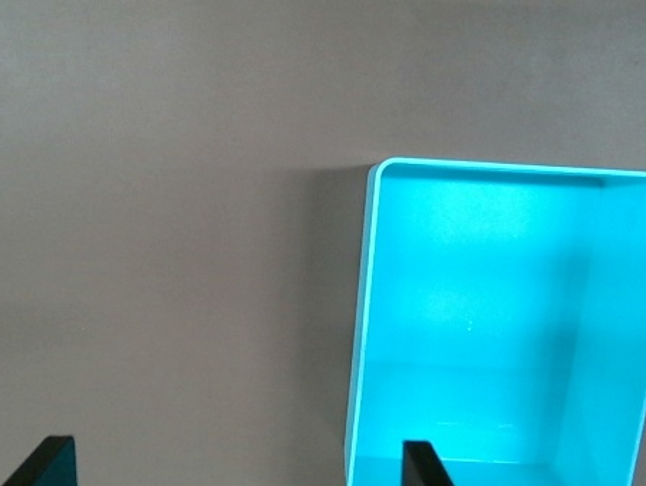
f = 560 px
> How far away does the spot at pixel (264, 183) sit from the point where this was shot?
[A] 490 millimetres [B] 270 millimetres
[A]
> Find which of the spot at pixel (444, 164) and the spot at pixel (269, 403) lies farther from the camera.
[A] the spot at pixel (269, 403) [B] the spot at pixel (444, 164)
[A]
> Quick check: how far is the spot at pixel (600, 233) from the spot at pixel (444, 164)?
[A] 359 millimetres [B] 199 millimetres
[B]
> Tell me the distance between the camera and the spot at pixel (612, 337).
[A] 1408 millimetres [B] 492 millimetres [C] 833 millimetres
[B]
